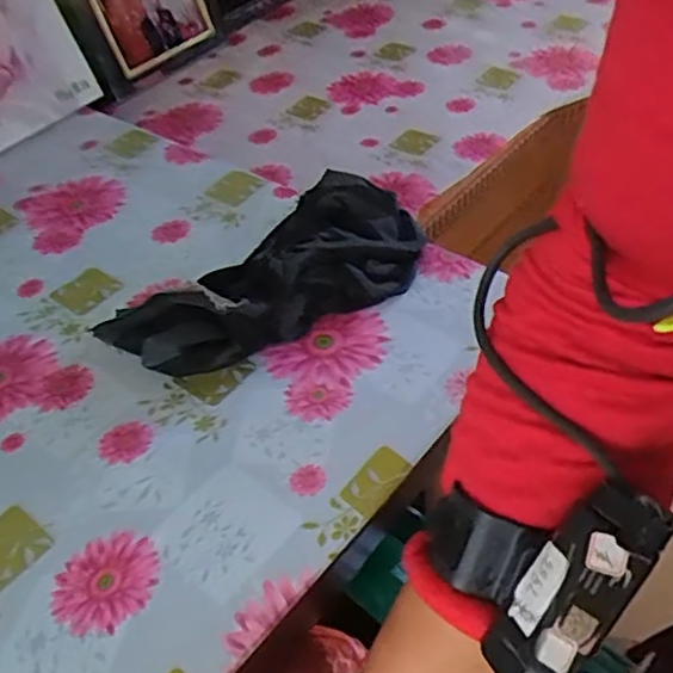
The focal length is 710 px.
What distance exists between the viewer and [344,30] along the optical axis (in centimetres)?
89.4

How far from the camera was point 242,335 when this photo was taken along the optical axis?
0.43m

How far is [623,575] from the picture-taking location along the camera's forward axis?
251 millimetres

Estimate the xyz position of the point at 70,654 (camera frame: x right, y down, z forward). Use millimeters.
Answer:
(-121, 145, 325)

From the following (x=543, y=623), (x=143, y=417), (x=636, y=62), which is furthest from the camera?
(x=143, y=417)

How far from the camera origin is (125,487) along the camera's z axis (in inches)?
15.17

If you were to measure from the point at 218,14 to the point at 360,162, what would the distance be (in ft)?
1.27

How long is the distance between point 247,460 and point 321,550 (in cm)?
6.8

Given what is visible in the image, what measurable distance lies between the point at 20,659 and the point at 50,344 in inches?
8.22

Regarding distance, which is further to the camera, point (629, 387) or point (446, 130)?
point (446, 130)

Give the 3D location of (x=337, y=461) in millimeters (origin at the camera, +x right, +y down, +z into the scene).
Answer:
(0, 68, 387)

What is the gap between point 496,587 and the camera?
288mm

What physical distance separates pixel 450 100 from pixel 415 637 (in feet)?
1.93

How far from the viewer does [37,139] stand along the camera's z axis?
2.193 ft

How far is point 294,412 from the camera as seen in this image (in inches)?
16.29

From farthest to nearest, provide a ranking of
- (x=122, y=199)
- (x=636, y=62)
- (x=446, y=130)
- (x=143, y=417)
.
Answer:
(x=446, y=130), (x=122, y=199), (x=143, y=417), (x=636, y=62)

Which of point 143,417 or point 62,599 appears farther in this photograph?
point 143,417

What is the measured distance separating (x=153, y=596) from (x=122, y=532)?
41 mm

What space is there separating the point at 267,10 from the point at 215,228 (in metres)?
0.53

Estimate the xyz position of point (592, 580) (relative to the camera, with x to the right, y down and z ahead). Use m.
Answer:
(0.090, 0.086, 0.251)

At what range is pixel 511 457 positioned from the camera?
0.950ft

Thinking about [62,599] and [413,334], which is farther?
[413,334]

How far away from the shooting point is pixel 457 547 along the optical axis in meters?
0.29
